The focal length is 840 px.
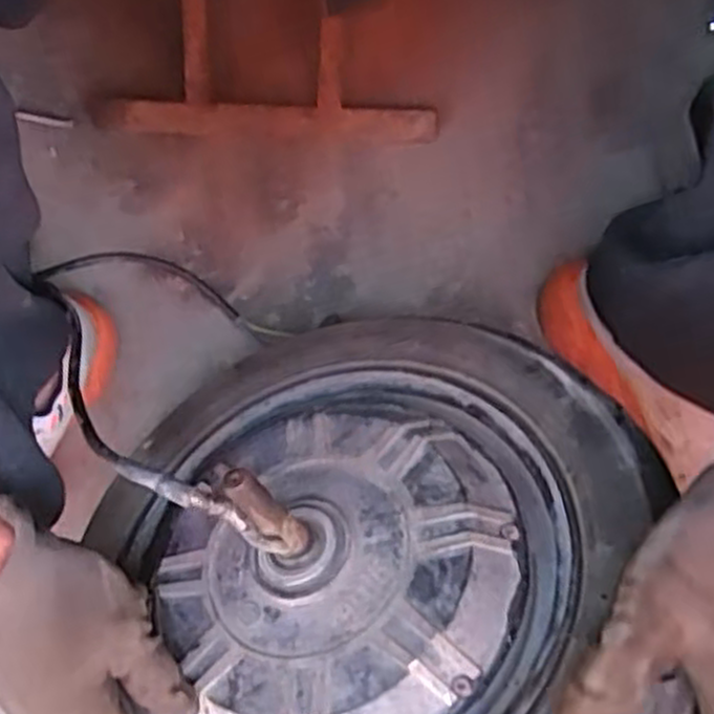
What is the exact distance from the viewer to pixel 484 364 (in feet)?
1.610

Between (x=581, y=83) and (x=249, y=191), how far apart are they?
0.310 m

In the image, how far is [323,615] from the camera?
414 mm

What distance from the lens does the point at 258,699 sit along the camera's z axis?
39.6 centimetres

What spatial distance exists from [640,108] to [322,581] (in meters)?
0.556

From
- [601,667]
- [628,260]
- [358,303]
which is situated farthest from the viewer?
[358,303]

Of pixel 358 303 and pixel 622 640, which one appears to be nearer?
pixel 622 640

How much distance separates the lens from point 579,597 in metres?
0.394

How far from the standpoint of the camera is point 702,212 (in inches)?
19.45

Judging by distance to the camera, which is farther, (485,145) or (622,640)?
(485,145)

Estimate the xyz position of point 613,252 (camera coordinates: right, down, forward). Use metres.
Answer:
(0.164, -0.065, 0.584)

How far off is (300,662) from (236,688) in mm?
36

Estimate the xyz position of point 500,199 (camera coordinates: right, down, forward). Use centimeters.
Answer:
(11.6, -12.9, 74.7)

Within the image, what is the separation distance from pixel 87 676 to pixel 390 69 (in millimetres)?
594

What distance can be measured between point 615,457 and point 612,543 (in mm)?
46

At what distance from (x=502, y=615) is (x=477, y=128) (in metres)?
0.493

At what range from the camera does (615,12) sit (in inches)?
32.56

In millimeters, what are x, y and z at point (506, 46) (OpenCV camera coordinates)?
(128, -274, 808)

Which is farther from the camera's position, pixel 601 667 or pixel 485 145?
pixel 485 145

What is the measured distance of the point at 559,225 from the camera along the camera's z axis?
0.734 metres

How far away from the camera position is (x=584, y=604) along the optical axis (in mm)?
390

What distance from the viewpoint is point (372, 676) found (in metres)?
0.385

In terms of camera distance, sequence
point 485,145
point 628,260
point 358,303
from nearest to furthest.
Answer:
1. point 628,260
2. point 358,303
3. point 485,145
